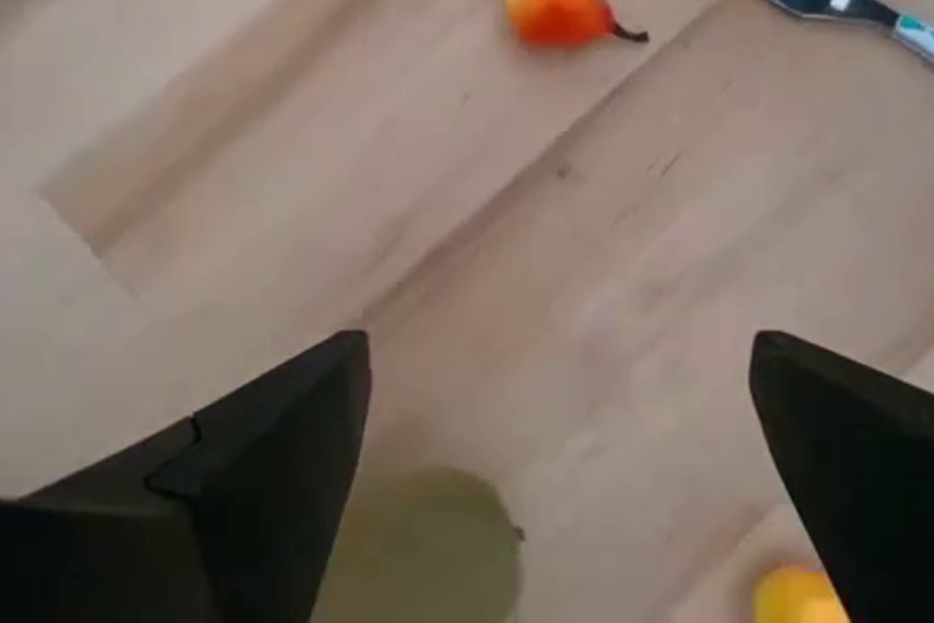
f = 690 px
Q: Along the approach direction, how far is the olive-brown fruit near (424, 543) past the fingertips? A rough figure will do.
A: about 7 centimeters
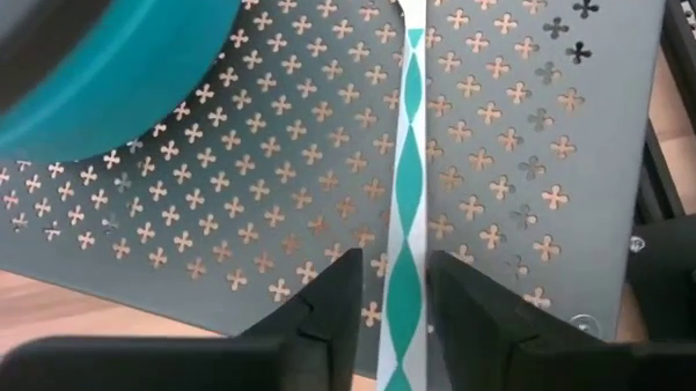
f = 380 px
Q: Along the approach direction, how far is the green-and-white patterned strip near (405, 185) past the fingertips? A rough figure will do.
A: about 2 centimeters
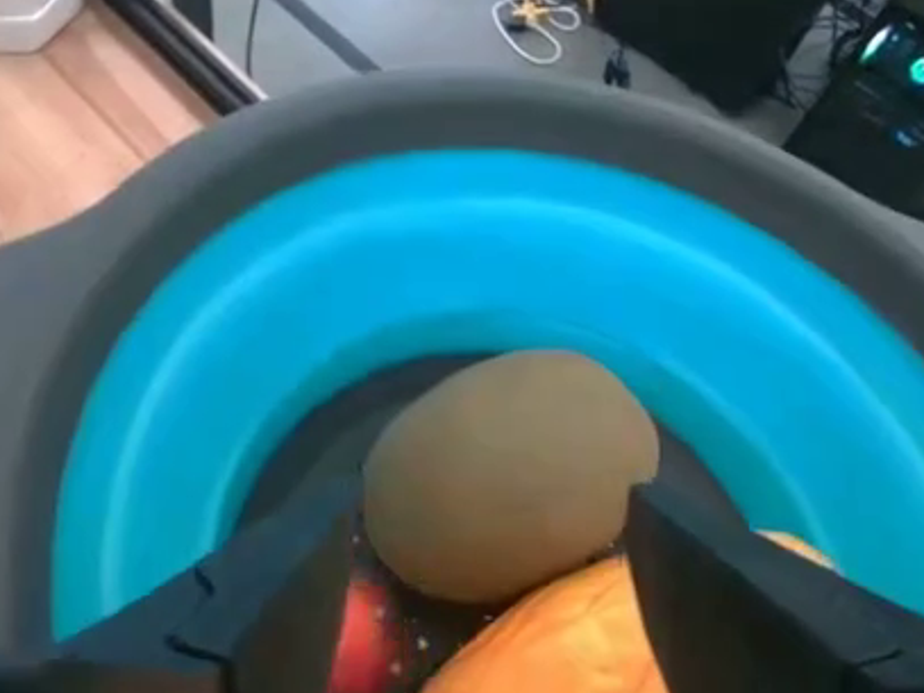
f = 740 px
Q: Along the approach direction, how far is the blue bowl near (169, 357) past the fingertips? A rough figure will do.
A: about 3 centimeters
